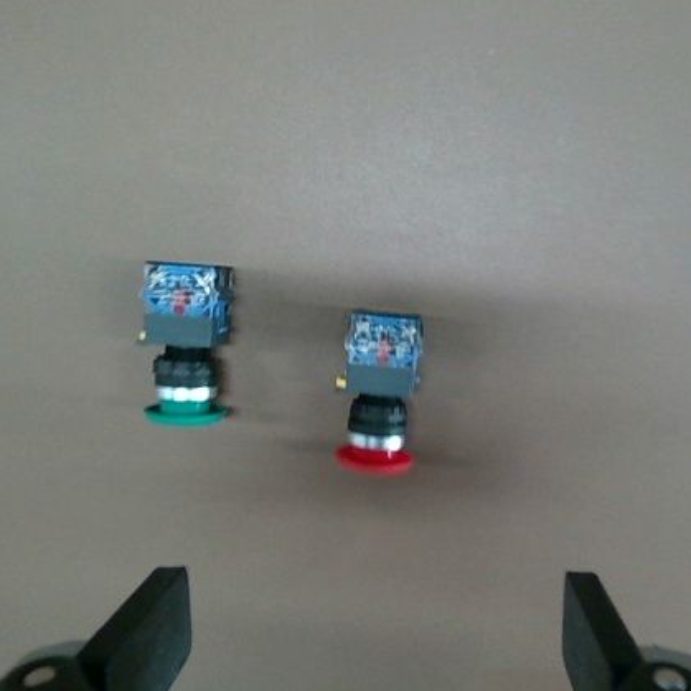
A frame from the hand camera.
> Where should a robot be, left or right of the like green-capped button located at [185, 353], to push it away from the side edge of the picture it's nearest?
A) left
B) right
A
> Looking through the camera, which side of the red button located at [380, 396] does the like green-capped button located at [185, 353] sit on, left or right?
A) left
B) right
A
